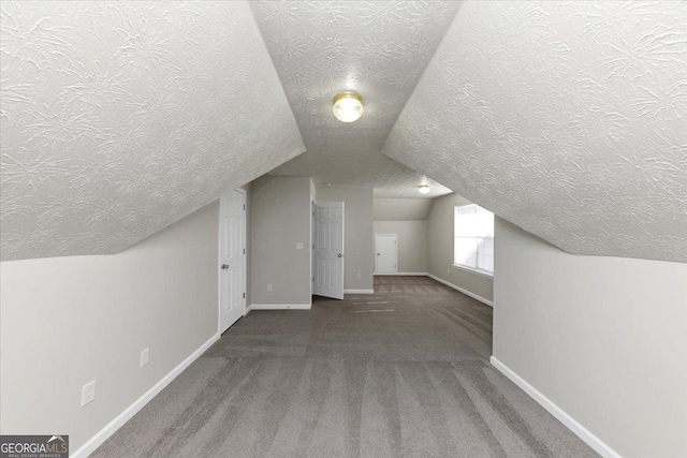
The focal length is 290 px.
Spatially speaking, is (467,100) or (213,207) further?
(213,207)

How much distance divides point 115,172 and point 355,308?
4.31 meters

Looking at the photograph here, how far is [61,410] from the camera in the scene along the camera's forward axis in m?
1.58

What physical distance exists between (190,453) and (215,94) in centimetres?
202

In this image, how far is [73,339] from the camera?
1.66 metres

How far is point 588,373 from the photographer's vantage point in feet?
6.16

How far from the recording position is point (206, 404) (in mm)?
2199

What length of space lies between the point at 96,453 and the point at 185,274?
1372 millimetres

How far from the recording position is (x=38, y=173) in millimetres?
1047

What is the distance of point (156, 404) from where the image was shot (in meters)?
2.20

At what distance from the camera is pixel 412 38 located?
1.39 m

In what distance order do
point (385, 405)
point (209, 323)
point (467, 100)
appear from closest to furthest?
point (467, 100) < point (385, 405) < point (209, 323)

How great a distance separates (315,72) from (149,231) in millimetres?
1509

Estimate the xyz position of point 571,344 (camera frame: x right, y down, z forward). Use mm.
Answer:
(1562, 794, 2012)

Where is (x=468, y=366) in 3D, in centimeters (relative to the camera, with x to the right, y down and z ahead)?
(121, 133, 284)

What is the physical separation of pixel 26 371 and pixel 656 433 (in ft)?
10.3

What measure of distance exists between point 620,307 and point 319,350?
2.57 metres

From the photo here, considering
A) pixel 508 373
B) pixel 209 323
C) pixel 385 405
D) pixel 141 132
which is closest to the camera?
pixel 141 132

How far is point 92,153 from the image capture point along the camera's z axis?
1.13m

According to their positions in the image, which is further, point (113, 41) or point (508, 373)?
point (508, 373)

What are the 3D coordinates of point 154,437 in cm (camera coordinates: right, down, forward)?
(-120, 132, 186)

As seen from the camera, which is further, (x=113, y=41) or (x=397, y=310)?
(x=397, y=310)

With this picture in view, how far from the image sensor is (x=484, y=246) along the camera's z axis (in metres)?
5.80
